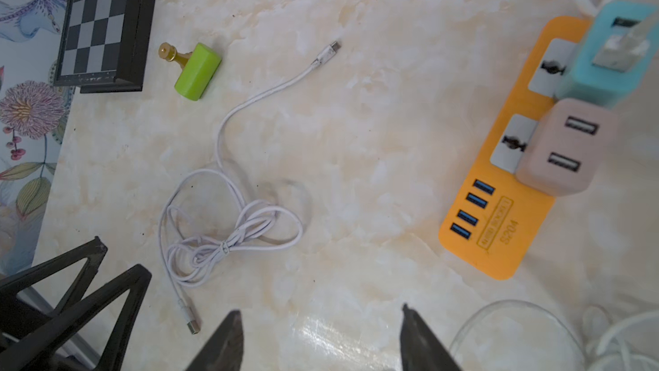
The pink adapter at (562, 148) - right of the hand or not? Write 1 for yes and 0 for no.

1

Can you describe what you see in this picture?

A bundled white cable lies on a pale marbled surface, with an orange power strip holding two plugged-in adapters on the right, and a small green object and the corner of a checkered board at the upper left.

Horizontal and vertical move so the jaws point at the teal adapter at (595, 80)?

About 13.4 centimetres to the right and 5.5 centimetres up.

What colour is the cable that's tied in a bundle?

The bundled cable is white.

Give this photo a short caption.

Charging gear on a marbled surface

Should the hand be moved left or right to match up with the orange power strip at (501, 199)?

It's right for the orange power strip at (501, 199).

